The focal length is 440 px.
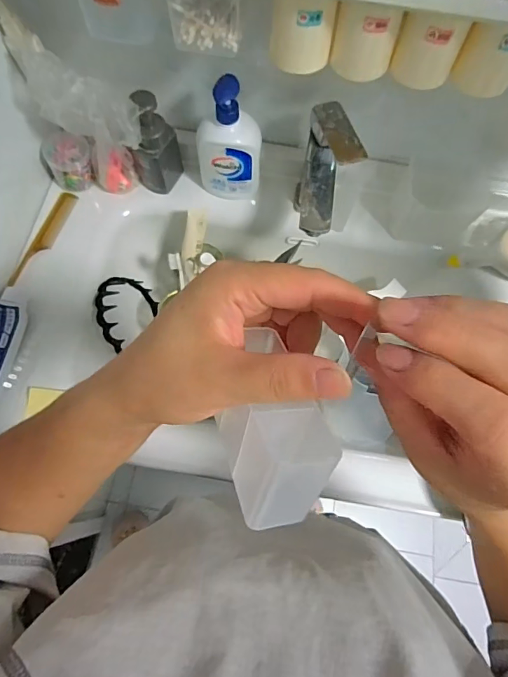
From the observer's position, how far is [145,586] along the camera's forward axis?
252 millimetres

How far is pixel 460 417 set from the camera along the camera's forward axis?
0.447ft

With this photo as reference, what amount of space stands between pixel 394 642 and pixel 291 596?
5.7 cm

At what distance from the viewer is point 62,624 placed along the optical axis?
0.23 metres

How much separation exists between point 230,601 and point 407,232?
60.4cm

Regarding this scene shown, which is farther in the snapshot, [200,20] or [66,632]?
[200,20]

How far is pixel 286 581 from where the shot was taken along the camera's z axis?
272 millimetres

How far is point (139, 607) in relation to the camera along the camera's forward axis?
238 mm

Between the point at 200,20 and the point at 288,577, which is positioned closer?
the point at 288,577

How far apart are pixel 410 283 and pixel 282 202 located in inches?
10.09

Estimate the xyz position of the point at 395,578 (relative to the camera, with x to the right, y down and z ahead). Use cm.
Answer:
(9.5, 15.9, 30.3)

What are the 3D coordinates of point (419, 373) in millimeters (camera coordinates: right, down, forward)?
(54, 11, 143)

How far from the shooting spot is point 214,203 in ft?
2.33

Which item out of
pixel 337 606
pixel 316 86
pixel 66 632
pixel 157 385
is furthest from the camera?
pixel 316 86

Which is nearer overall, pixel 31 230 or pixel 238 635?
pixel 238 635

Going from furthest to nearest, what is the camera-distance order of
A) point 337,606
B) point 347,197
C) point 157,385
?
1. point 347,197
2. point 337,606
3. point 157,385

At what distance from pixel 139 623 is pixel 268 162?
0.61 m

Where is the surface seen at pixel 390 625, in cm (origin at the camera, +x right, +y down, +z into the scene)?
(7.5, 15.6, 25.0)

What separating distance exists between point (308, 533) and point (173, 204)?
54.7 centimetres

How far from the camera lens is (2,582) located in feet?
0.88

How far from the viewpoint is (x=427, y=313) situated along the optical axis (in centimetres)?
14.3

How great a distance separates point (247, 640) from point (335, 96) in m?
0.63

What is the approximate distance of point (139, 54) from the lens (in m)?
0.56
